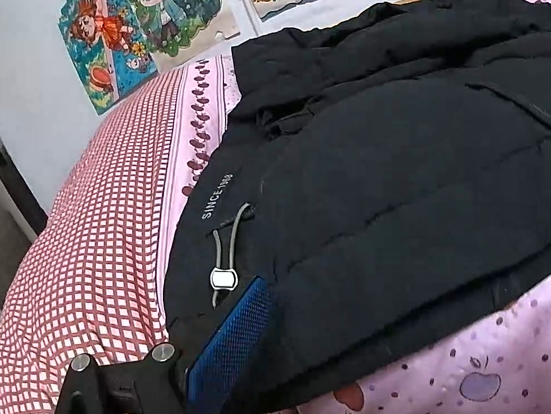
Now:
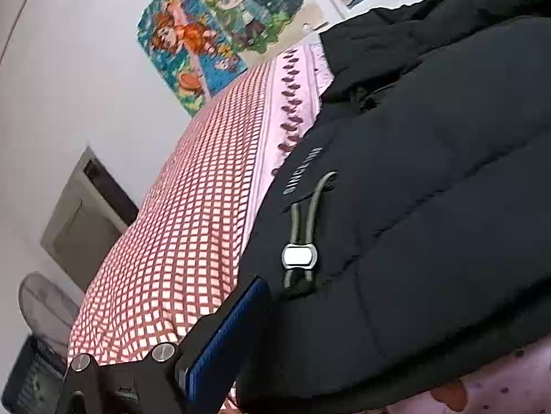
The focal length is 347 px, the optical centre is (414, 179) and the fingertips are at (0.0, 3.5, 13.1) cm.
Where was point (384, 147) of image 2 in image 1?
[295, 185]
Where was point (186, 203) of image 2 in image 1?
[100, 213]
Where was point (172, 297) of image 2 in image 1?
[94, 308]
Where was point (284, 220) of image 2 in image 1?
[208, 244]
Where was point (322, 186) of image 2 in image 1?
[240, 216]
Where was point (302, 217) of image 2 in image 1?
[223, 244]
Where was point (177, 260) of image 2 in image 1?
[96, 271]
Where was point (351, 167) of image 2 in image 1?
[266, 201]
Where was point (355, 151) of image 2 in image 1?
[269, 186]
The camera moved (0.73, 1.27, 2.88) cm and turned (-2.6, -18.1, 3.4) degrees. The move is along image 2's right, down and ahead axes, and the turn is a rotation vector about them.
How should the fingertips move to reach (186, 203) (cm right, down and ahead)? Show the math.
Match in image 1: (100, 213)
Lens distortion: too large to triangulate
Depth by eye ≈ 27.6 cm
Right of the camera ≈ -21.6 cm
Down from the camera ≈ 2.3 cm
From the fingertips = (right, down, depth) − fingertips = (-21.6, 2.3, 27.6) − (0.0, 3.5, 13.1) = (-21.6, -1.2, 14.5) cm
Would the fingertips close on that exact spot? no
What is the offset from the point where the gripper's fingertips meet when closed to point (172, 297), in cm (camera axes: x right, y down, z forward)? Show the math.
Match in image 1: (94, 308)
Lens distortion: too large to triangulate
Depth by eye ≈ 19.4 cm
Right of the camera ≈ -17.5 cm
Down from the camera ≈ 8.5 cm
From the fingertips = (right, down, depth) − fingertips = (-17.5, 8.5, 19.4) − (0.0, 3.5, 13.1) = (-17.5, 5.0, 6.3) cm
Would the fingertips close on that exact spot? no
